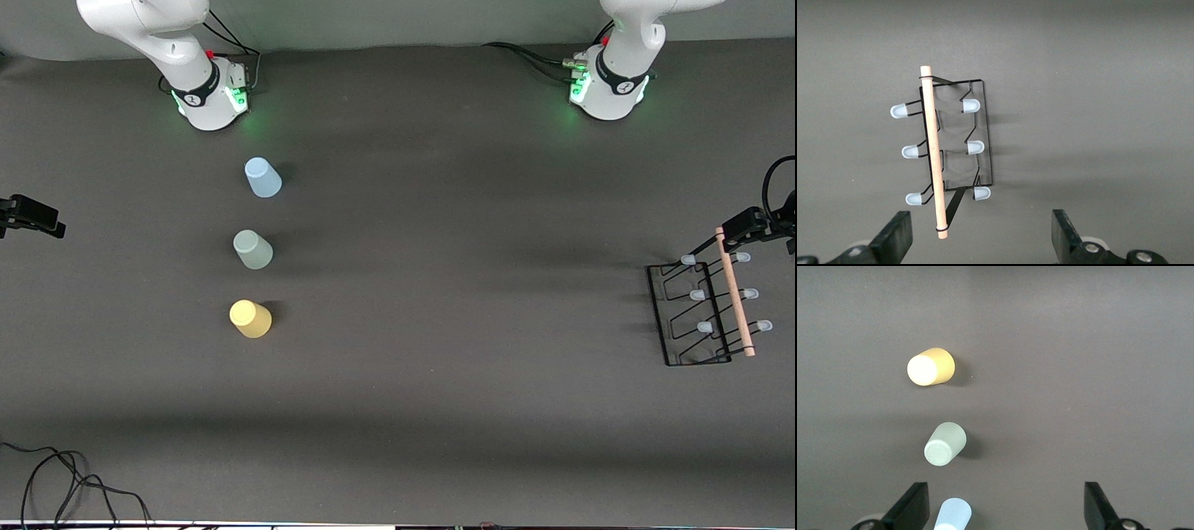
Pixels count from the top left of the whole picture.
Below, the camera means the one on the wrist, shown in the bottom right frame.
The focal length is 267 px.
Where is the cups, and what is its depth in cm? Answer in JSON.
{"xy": [945, 444], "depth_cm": 52.0}
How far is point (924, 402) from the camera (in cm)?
58.8
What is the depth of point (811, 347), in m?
0.56
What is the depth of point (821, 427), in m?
0.61
